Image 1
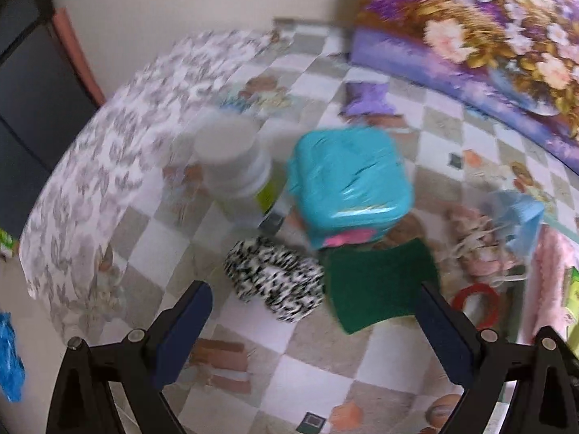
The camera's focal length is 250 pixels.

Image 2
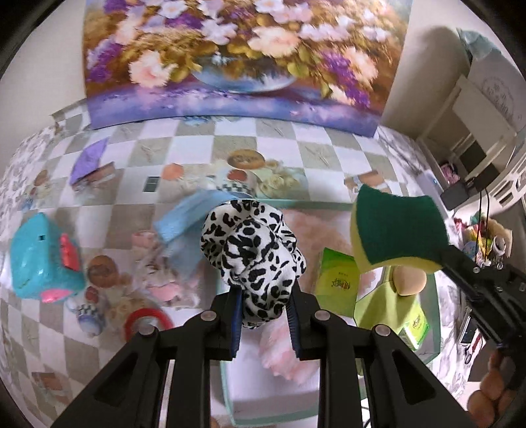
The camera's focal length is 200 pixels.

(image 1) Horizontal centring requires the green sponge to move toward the left.
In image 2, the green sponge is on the right.
